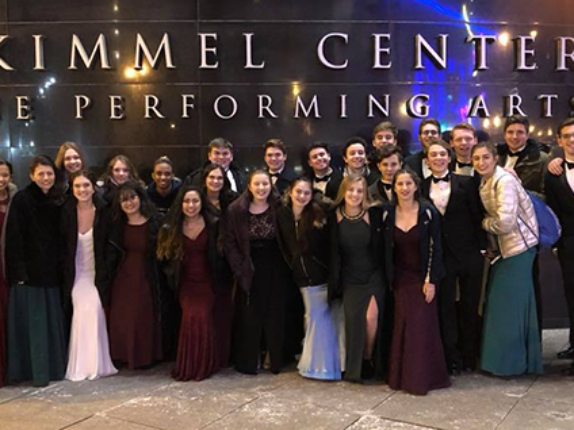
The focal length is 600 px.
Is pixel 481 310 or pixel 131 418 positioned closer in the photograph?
pixel 131 418

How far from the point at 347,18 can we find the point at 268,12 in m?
0.94

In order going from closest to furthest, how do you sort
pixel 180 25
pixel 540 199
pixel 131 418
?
pixel 131 418, pixel 540 199, pixel 180 25

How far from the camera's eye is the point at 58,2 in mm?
7077

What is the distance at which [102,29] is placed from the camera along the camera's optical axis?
7077 millimetres

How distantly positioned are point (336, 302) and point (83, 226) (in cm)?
237

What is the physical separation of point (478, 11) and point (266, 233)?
161 inches

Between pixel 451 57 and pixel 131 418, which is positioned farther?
pixel 451 57

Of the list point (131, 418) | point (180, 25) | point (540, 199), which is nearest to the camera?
point (131, 418)

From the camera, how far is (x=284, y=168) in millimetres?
7110

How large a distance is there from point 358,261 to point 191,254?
1.48 metres

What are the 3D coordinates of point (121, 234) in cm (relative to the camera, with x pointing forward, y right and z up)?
(540, -149, -18)

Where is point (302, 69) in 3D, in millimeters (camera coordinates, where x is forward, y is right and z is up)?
(7162, 187, 1749)

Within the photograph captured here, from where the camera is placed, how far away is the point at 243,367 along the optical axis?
5.45m

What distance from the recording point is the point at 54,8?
7065 mm

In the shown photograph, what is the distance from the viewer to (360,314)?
16.7 feet

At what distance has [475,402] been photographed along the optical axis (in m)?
4.67

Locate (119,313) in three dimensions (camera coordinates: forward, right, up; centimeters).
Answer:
(552, -154, -91)

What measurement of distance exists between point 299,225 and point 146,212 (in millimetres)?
1410

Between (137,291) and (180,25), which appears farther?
(180,25)

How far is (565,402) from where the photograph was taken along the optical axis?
4650 mm

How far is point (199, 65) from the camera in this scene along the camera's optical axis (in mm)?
7128

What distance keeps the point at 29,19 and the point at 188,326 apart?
170 inches
